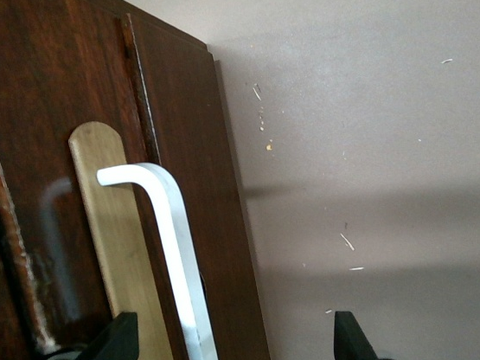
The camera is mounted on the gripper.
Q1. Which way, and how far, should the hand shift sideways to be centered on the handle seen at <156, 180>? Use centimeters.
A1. 3.0 cm to the left

